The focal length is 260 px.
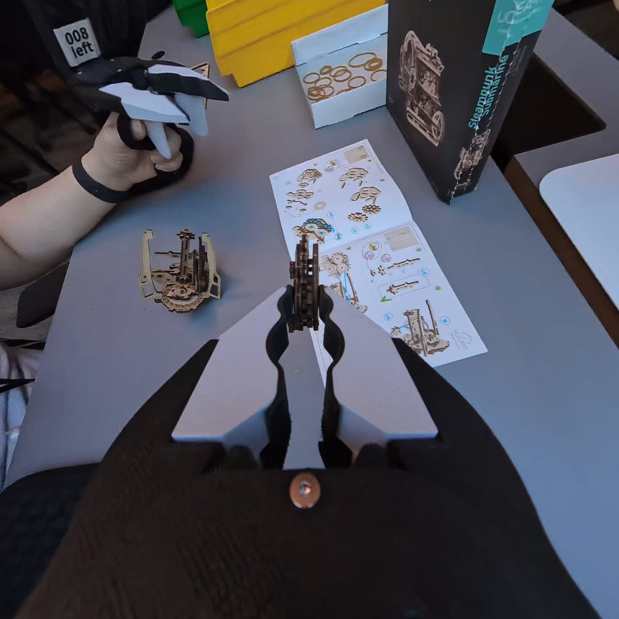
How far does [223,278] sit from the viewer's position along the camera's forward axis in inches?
12.31

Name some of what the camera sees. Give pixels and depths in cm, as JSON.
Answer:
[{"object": "instruction booklet", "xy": [368, 251], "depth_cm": 28.0}, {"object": "larger wooden frame assembly", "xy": [179, 271], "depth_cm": 29.8}, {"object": "small wooden gear assembly", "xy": [304, 284], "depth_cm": 13.9}]

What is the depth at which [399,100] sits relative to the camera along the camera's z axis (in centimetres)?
31.7

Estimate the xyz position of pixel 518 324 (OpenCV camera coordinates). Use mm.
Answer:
(179, 13, 223)

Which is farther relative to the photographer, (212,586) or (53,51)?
(53,51)

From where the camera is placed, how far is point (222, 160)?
40.1 cm

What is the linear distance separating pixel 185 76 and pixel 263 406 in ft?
1.111

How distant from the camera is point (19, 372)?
349 millimetres

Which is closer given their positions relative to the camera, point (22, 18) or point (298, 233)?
point (298, 233)

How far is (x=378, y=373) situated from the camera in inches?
3.18

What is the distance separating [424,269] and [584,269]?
133 millimetres

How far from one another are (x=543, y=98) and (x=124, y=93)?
46.2 centimetres

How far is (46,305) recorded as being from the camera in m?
0.517

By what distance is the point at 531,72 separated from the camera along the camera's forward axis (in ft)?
1.091

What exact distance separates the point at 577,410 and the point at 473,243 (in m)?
0.160

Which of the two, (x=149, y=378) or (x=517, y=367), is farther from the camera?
(x=149, y=378)

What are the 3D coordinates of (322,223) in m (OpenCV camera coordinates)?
(0.015, -0.101, 0.304)

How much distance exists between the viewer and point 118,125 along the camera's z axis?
0.274 meters
